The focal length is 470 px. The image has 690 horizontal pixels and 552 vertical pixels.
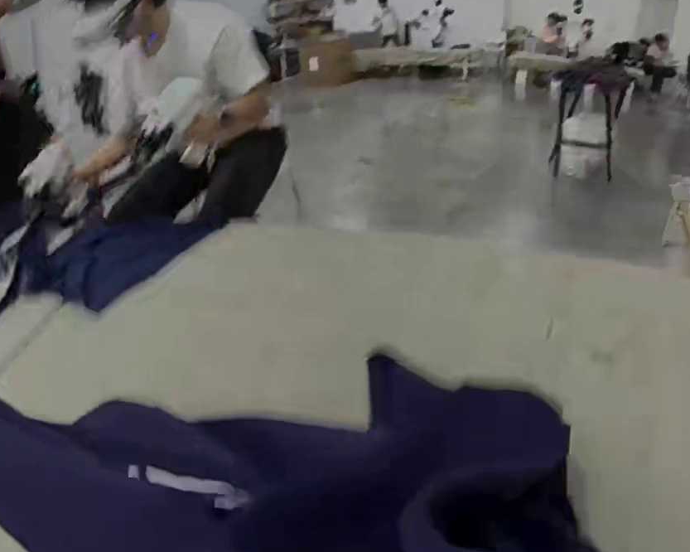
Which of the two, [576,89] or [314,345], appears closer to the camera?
[314,345]

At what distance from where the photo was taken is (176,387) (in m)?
0.67

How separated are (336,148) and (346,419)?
344.4 cm

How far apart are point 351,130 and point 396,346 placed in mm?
3918

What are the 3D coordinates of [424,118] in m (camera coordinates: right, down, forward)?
(0.667, -1.539, 4.515)

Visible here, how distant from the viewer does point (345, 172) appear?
3.19 metres

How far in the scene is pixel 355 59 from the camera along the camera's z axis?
7.73 meters

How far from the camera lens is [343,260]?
0.92 metres

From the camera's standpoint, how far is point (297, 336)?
0.72 meters

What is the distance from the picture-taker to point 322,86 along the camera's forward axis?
7.44 meters

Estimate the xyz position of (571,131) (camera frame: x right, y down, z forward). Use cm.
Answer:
(127.5, -95.1, 262.2)

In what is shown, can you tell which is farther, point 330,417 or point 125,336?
point 125,336

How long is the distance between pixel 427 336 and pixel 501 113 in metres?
4.66

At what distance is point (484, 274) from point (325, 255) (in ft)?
1.03

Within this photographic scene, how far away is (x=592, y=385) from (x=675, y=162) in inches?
145.61

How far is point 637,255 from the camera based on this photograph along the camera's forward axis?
183.3cm

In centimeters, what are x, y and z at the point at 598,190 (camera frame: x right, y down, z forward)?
(147.0, -59.6, 259.6)

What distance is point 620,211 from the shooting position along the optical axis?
2.28 metres

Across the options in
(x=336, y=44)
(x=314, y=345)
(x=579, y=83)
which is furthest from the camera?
(x=336, y=44)

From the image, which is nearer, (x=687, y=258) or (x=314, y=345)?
(x=314, y=345)

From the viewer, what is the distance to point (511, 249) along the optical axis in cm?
88.5

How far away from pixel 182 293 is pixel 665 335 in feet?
2.82

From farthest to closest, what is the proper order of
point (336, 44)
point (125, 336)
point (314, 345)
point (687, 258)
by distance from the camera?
point (336, 44) → point (687, 258) → point (125, 336) → point (314, 345)
